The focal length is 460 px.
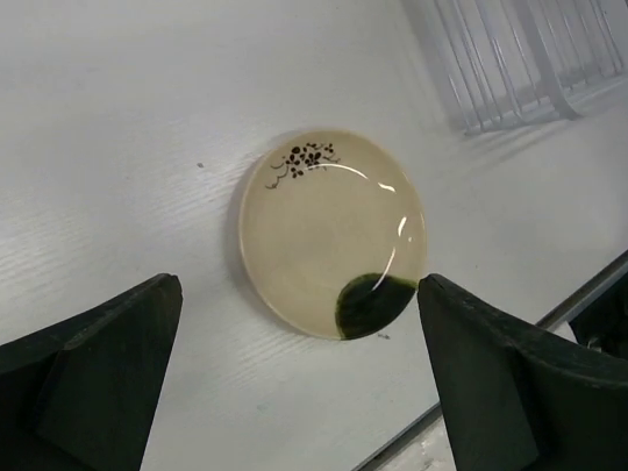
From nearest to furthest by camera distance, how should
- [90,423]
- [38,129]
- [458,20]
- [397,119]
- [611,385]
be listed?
1. [611,385]
2. [90,423]
3. [38,129]
4. [397,119]
5. [458,20]

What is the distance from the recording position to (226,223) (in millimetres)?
302

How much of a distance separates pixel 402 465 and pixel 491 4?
43.9 cm

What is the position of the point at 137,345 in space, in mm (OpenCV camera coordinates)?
(-45, 28, 117)

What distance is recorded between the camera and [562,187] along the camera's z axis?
0.47 meters

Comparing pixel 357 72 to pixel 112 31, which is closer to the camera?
pixel 112 31

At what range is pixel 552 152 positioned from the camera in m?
0.47

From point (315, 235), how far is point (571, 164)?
1.060 feet

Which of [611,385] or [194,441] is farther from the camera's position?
[194,441]

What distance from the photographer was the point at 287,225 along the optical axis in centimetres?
32.0

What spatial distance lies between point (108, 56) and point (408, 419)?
330 mm

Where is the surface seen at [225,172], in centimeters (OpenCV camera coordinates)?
(-6.0, -4.2, 30.6)

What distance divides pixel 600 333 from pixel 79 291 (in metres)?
0.48

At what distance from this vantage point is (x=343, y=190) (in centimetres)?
34.5

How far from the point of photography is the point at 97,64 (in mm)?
278

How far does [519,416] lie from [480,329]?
2.1 cm

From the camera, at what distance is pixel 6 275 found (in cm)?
24.3

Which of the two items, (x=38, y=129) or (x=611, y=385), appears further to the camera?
(x=38, y=129)

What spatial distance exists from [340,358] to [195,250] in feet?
0.42

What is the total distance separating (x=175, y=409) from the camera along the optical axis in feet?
0.90

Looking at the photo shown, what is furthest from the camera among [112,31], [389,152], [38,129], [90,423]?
[389,152]

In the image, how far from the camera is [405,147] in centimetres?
38.0

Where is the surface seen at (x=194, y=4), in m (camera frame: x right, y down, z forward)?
(-0.083, -0.160, 0.311)
